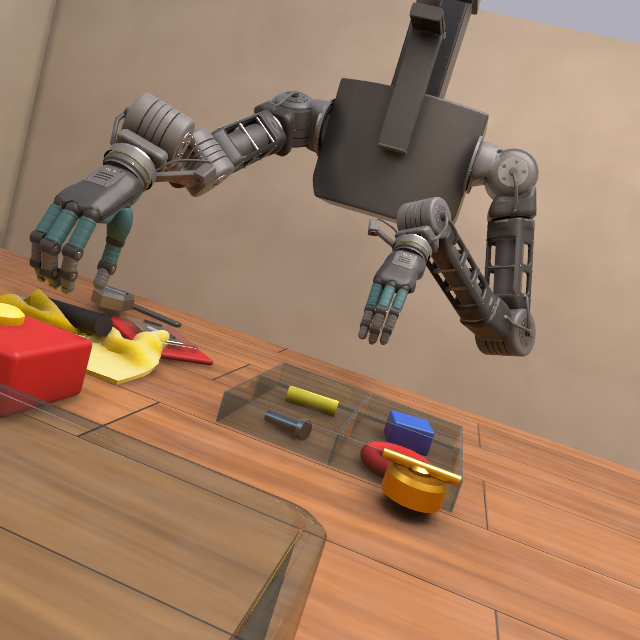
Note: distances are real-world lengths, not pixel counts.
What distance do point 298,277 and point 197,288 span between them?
1.491ft

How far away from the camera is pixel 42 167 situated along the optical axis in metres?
2.692

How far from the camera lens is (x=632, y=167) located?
2.128 meters

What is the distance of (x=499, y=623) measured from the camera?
386 mm

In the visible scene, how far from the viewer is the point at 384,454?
0.512 m

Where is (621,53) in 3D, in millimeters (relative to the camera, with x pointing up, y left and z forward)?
(947, -1072, 2110)

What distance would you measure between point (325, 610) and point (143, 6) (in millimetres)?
2748

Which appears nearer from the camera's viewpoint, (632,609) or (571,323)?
(632,609)

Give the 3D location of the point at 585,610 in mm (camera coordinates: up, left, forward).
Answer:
(-214, -195, 436)

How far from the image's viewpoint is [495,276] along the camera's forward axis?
48.73 inches

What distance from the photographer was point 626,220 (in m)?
2.146

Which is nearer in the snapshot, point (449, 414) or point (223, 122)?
point (449, 414)

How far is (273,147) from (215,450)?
867mm

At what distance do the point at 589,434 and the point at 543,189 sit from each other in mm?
933

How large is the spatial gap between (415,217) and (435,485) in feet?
1.958

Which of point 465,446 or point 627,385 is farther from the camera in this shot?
point 627,385

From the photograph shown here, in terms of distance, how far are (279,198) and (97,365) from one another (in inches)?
74.49

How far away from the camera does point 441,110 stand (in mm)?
1232

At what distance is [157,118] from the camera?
73.4 centimetres

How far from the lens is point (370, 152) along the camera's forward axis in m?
1.269

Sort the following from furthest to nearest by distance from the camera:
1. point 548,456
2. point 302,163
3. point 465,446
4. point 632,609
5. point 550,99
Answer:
point 302,163 > point 550,99 > point 548,456 > point 465,446 > point 632,609

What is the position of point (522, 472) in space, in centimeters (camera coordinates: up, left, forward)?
(-18.6, -24.7, 72.5)

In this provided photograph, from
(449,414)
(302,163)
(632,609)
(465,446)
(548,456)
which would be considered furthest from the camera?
(302,163)
